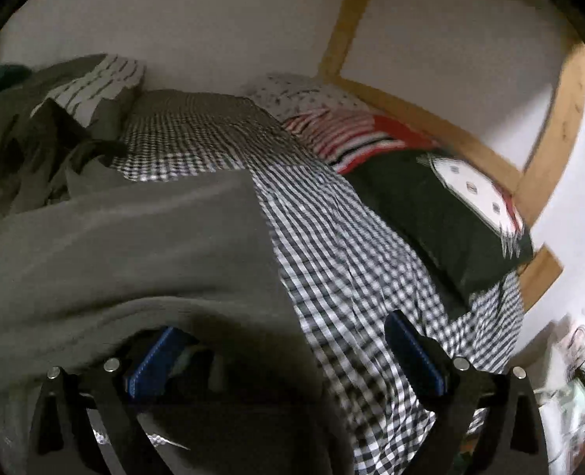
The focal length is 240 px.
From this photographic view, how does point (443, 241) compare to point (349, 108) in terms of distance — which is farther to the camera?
point (349, 108)

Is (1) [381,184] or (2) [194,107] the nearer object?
(1) [381,184]

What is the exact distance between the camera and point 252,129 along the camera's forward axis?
56.7cm

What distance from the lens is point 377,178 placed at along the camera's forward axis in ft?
1.38

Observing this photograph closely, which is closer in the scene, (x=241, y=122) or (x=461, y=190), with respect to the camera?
(x=461, y=190)

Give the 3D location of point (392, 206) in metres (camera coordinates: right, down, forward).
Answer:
(0.162, -0.052, 0.368)

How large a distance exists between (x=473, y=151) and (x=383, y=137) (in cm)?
33.8

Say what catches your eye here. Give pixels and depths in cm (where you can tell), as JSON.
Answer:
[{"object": "large grey garment", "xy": [134, 242]}, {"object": "black-and-white checked bedspread", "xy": [349, 262], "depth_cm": 26.0}]

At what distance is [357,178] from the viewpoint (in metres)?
0.45

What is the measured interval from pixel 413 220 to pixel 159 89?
3.725 feet

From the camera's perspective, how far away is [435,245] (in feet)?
0.96

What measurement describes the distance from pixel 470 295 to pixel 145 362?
13.12 inches

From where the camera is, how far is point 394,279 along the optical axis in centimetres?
25.7

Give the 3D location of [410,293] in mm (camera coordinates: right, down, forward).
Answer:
(136, 63, 248)

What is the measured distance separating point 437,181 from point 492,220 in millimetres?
123

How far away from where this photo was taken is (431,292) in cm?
25.5

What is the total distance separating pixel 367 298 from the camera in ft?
0.74

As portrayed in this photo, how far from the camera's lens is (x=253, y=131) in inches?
21.83
